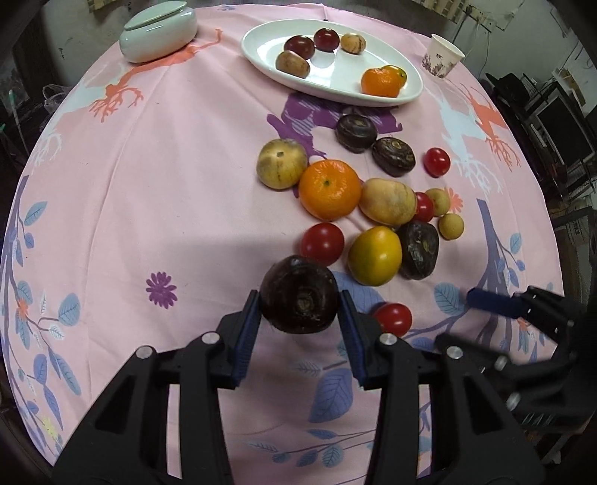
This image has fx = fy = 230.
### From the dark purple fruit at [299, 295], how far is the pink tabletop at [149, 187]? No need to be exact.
around 0.16m

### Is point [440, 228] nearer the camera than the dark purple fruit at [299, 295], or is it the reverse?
the dark purple fruit at [299, 295]

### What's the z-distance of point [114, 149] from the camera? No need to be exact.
around 0.17m

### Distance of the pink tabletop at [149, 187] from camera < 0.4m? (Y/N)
Y

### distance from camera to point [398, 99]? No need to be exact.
around 0.20m

